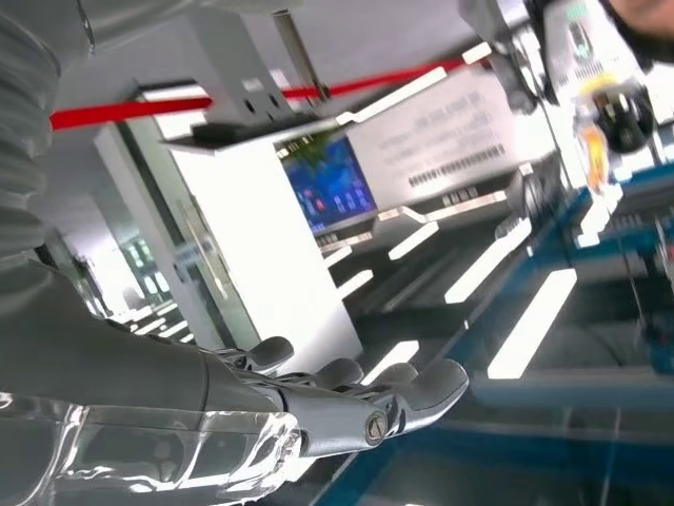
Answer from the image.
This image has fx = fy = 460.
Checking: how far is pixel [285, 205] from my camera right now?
It's about 3.91 m away.

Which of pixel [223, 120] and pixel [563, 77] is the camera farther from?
Pixel [563, 77] is further.

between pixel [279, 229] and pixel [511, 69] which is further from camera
Probably pixel [279, 229].

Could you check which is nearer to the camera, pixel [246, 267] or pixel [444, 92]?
It looks like pixel [246, 267] is nearer.

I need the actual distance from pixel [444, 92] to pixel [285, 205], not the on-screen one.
Just about 4.24 m.

